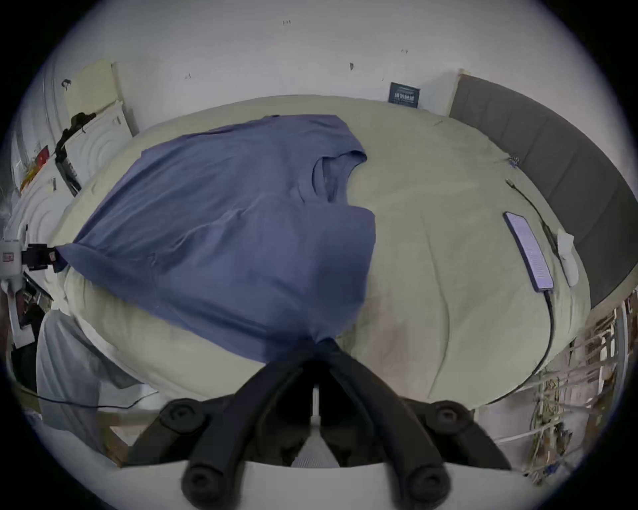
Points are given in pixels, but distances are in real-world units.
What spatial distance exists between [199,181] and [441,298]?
0.360 metres

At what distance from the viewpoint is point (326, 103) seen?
1.899ft

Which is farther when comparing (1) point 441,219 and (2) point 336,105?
(2) point 336,105

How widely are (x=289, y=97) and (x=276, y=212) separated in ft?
2.887

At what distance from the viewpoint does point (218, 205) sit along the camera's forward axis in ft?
0.700

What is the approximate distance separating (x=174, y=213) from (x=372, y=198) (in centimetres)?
26.8

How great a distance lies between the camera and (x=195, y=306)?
146mm

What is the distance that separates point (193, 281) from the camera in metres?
0.156

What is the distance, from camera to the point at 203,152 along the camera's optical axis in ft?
1.032

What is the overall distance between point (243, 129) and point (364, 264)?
436 mm

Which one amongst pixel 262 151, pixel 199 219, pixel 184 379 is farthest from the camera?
pixel 262 151

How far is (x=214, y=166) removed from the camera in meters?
0.273

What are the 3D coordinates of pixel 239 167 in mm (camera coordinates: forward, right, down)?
(265, -127, -142)

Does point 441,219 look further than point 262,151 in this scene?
No

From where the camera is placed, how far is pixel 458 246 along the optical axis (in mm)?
189

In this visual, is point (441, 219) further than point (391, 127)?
No

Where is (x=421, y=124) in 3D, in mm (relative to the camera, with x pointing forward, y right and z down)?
(448, 324, -417)

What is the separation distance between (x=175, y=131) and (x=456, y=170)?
91.0cm

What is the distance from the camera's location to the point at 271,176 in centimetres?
24.7

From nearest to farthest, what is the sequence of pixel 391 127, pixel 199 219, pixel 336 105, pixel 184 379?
pixel 184 379 → pixel 199 219 → pixel 391 127 → pixel 336 105

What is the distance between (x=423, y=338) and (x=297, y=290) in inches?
4.56

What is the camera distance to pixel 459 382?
0.109 m

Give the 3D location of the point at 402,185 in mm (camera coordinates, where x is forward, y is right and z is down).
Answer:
(243, 121, -100)
